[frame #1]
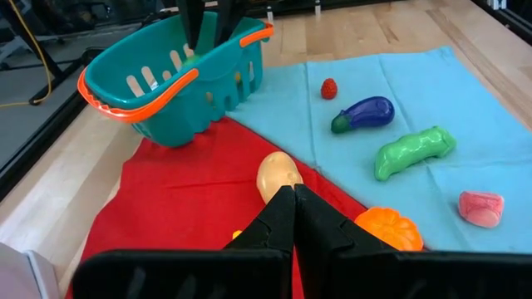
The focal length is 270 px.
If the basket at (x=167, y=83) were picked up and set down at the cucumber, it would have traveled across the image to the right.
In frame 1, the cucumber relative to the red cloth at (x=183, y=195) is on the right.
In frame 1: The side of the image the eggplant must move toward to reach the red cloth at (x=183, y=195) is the left.
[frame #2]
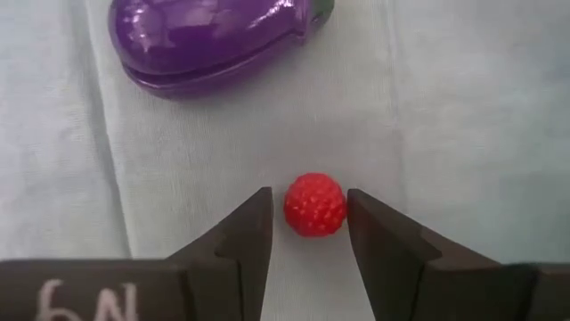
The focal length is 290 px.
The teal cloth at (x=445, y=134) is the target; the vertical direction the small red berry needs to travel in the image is up.
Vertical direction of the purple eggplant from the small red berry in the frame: up
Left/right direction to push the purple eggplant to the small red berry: right.
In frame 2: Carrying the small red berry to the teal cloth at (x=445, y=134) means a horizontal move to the right in the frame.
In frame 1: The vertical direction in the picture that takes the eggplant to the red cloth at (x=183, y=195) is down.
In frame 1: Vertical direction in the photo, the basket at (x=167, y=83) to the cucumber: down.
